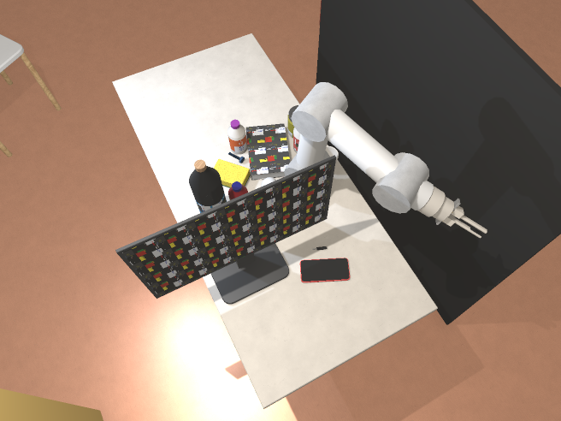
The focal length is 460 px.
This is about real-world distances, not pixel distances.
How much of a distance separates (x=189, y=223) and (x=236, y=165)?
55.5cm

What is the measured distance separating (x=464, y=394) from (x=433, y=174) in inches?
40.61

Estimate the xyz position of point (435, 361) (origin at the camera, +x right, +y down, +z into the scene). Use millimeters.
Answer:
(713, 694, 2090)

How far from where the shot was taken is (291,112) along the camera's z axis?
1.599 metres

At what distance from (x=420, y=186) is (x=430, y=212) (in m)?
0.076

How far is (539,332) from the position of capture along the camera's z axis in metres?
2.137

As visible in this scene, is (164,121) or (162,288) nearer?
(162,288)

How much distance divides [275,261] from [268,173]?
12.17 inches

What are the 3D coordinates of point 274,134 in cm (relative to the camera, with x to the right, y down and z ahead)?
(-1.9, -26.7, 163.6)

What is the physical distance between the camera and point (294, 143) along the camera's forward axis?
1602mm

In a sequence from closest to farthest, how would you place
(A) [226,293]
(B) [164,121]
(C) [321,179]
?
(C) [321,179]
(A) [226,293]
(B) [164,121]

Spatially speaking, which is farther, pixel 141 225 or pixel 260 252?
pixel 141 225

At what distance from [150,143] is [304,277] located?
73.4 centimetres

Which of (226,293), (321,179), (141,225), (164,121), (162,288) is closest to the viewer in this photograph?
(321,179)

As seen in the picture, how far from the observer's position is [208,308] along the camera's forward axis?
2233mm

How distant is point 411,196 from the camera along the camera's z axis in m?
1.095

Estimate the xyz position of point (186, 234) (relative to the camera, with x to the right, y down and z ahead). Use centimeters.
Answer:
(-21.6, 5.6, 108.8)

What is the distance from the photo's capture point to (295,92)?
284.2cm

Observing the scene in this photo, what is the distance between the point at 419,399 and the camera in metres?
2.018

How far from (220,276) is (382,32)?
40.13 inches

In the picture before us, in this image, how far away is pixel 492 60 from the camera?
1205 millimetres

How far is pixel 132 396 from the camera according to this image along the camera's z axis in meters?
2.061
